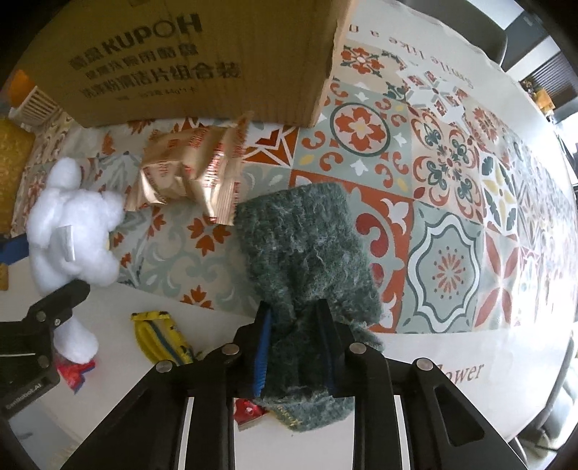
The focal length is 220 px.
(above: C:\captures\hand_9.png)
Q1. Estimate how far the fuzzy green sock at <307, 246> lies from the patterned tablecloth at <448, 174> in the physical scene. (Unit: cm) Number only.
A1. 14.8

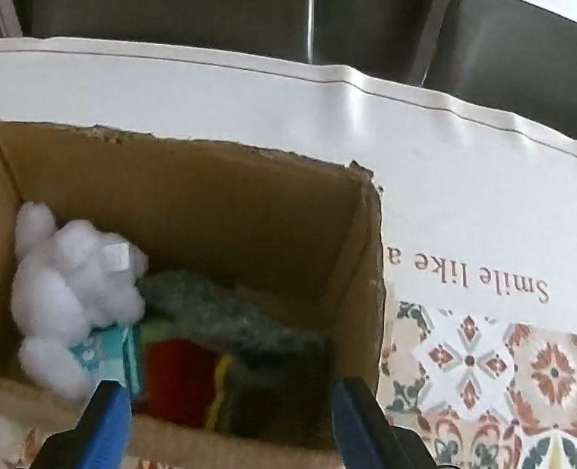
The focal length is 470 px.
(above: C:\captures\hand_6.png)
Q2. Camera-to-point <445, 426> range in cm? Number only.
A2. 32.1

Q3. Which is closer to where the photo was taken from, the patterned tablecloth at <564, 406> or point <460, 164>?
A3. patterned tablecloth at <564, 406>

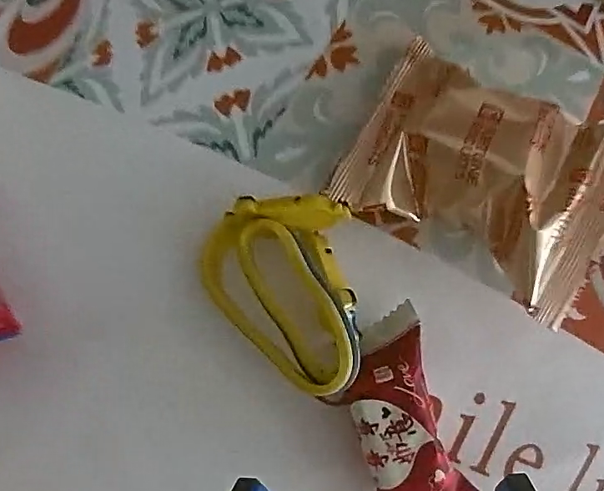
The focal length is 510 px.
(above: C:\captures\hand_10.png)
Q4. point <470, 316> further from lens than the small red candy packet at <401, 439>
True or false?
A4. True

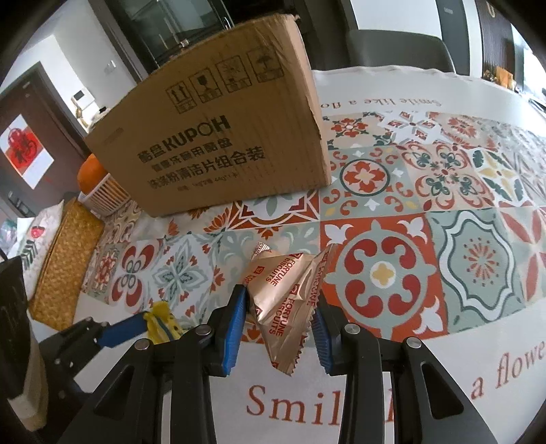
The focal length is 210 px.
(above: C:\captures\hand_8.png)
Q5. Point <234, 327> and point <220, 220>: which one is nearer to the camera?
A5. point <234, 327>

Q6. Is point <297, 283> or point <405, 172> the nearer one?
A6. point <297, 283>

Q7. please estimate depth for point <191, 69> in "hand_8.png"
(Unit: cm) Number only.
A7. 9.6

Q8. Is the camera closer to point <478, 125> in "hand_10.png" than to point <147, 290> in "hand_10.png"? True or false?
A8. True

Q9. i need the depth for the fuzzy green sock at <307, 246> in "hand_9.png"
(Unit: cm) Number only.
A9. 12.2

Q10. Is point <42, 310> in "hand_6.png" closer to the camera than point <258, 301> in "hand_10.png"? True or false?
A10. False

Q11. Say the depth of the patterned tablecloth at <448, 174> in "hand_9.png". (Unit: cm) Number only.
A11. 15.4

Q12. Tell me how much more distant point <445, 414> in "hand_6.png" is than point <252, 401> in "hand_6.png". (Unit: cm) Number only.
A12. 9.1

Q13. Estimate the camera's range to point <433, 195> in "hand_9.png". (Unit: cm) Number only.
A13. 15.0

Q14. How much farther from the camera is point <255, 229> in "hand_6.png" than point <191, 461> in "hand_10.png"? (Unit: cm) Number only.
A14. 13.7

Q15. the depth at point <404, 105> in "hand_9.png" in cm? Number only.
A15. 15.5

